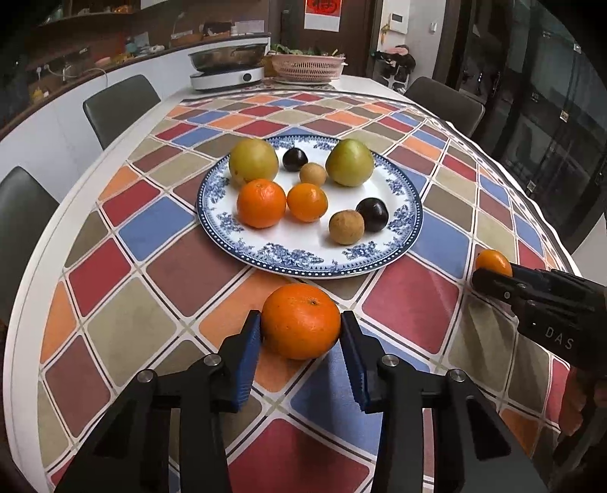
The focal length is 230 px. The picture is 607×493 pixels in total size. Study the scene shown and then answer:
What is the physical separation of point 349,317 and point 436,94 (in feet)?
2.906

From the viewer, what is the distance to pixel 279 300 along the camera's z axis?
0.104 m

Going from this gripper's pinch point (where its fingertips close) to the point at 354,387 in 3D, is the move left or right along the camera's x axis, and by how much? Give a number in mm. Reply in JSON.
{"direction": "right", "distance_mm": 21}

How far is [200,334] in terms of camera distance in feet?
0.441

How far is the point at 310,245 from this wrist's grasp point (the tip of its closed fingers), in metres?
0.064

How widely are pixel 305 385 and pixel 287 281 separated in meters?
0.072

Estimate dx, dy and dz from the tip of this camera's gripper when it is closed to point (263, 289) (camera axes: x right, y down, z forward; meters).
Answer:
(-0.025, -0.013, 0.027)

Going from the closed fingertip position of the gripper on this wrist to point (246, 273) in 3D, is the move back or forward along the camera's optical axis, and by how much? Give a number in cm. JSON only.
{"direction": "forward", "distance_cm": 3.4}

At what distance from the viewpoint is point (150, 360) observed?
0.391 feet

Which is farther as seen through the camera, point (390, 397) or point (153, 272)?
point (153, 272)

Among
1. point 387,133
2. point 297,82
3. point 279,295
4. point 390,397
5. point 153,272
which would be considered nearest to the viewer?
point 390,397

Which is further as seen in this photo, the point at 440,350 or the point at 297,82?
the point at 297,82

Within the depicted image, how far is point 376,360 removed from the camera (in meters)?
0.077

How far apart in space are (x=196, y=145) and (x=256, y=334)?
311mm

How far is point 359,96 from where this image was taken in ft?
1.761

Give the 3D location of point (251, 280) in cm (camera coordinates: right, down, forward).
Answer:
(-3.5, 1.6, 16.1)

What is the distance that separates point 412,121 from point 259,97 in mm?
376

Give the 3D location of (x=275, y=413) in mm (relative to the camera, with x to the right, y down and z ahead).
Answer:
(-14, 87, 109)

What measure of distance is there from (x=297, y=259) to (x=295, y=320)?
6.8 centimetres

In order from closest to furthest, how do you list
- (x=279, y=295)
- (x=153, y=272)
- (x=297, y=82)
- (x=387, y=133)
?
(x=279, y=295) → (x=153, y=272) → (x=387, y=133) → (x=297, y=82)

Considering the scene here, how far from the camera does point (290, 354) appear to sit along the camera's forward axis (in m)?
0.099

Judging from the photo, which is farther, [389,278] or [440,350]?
[389,278]

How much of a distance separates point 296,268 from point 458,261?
0.152 metres

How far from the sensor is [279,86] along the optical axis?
0.564 m

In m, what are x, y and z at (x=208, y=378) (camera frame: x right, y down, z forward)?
(-0.031, 0.040, 0.066)

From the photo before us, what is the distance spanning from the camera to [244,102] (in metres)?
0.440

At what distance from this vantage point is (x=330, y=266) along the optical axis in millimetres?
157
